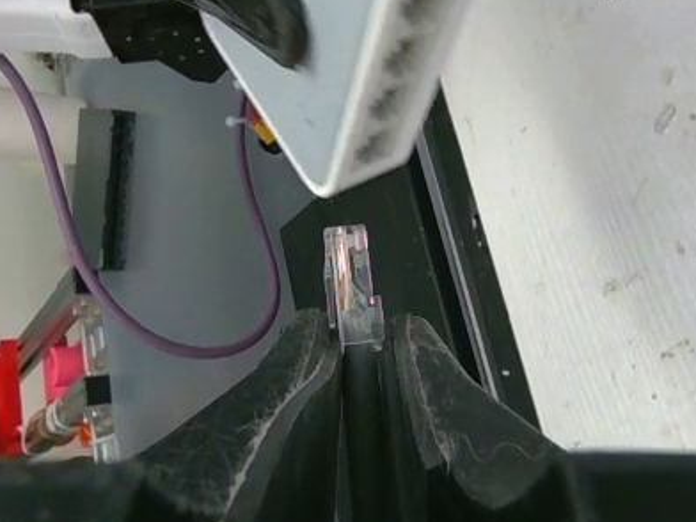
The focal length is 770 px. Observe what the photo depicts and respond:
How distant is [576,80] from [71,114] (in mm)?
656

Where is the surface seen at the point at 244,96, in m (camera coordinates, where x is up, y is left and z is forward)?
(0.122, 0.076, 0.571)

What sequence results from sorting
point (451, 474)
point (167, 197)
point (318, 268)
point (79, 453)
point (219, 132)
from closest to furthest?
point (451, 474)
point (318, 268)
point (219, 132)
point (167, 197)
point (79, 453)

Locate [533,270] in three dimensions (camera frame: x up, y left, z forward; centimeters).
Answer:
(-0.4, -8.5, 35.2)

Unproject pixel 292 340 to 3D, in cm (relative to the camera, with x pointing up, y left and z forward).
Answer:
(-1.3, 0.9, 12.5)

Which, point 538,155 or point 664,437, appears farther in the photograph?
point 538,155

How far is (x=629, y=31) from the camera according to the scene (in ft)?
1.02

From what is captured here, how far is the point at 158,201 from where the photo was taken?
0.71 meters

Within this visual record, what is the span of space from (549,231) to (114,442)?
0.59 meters

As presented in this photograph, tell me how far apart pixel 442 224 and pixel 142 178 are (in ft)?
1.39

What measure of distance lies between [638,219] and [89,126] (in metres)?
0.64

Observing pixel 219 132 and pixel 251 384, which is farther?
pixel 219 132

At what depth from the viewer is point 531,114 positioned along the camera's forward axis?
13.96 inches

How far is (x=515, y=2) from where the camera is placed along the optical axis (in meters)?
0.36

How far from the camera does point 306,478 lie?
8.8 cm

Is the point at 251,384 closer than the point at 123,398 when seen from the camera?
Yes

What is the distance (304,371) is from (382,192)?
1.109ft

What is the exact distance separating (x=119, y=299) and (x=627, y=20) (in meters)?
0.60

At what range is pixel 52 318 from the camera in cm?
90.9

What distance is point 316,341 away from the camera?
12.3 centimetres

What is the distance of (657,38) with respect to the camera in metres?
0.30

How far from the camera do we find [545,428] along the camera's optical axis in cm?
34.5

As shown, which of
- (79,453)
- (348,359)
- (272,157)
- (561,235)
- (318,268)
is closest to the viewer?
(348,359)
